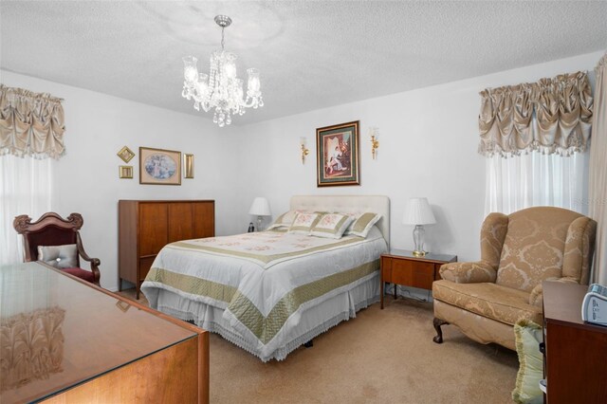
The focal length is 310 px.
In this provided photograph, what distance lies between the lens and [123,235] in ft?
13.3

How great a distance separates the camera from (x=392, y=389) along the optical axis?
6.62ft

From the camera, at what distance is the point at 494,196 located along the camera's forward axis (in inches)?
128

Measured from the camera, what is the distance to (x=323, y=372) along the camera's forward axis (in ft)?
7.24

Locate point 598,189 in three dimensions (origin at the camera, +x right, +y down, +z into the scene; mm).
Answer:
(2271, -98, 2395)

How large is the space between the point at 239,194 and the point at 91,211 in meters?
2.36

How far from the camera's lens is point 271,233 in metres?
4.08

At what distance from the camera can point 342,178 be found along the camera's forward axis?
4.42m

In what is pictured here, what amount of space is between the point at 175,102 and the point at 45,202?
6.42 feet

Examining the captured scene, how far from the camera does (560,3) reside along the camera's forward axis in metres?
2.09

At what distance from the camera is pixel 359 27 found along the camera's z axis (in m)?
2.38

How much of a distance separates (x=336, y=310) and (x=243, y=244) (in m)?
1.12

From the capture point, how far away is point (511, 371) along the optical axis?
221 cm

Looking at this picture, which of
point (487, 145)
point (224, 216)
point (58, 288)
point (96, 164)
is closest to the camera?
point (58, 288)

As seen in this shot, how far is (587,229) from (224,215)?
4.70 m

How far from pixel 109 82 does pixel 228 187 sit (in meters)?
2.43

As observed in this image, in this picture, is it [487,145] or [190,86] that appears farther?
[487,145]

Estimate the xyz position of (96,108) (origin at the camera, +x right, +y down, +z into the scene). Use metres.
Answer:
(-2.59, -1.17, 3.90)

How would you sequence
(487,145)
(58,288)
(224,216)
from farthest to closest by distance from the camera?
1. (224,216)
2. (487,145)
3. (58,288)

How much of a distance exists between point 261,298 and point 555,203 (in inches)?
113

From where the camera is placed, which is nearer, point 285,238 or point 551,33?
point 551,33

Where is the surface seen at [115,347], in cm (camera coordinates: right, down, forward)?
(-45, 35, 74)

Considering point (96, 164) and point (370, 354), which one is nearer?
point (370, 354)
